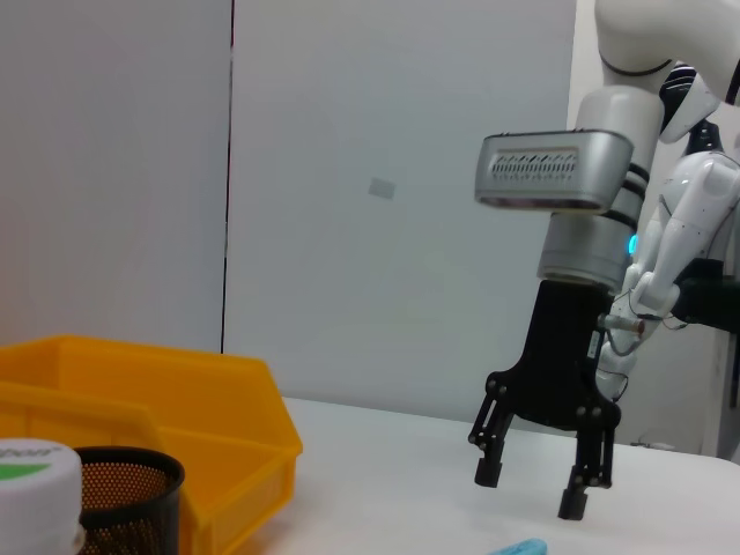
farther one between the spot at pixel x=674, y=183 and the spot at pixel x=369, y=453: the spot at pixel x=674, y=183
distance camera to the spot at pixel x=430, y=538: 51.3 cm
spatial distance the spot at pixel x=332, y=193 to the spot at pixel x=430, y=538: 44.3 cm
Distance (the spot at pixel x=406, y=96, the spot at pixel x=71, y=387): 47.2 cm
farthest of the spot at pixel x=71, y=387 and the spot at pixel x=332, y=193: the spot at pixel x=332, y=193
the spot at pixel x=406, y=96 camera range: 80.2 cm
